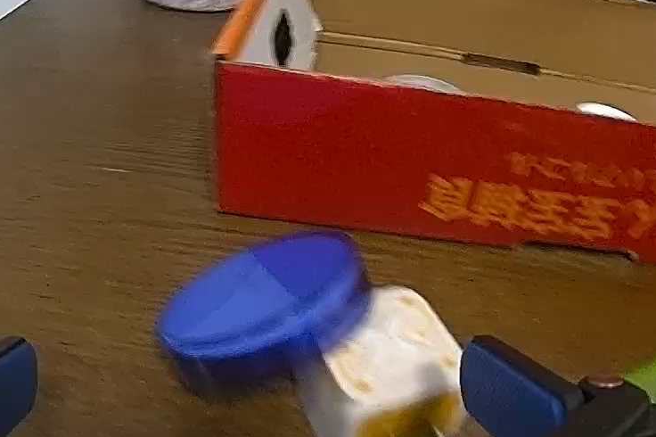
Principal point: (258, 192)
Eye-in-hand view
Where is the blue lid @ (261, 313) located with respect to the camera? Answer as x, y, z in centimetres, with axes x right, y up, z backward. Answer: (0.3, -3.8, -18.3)
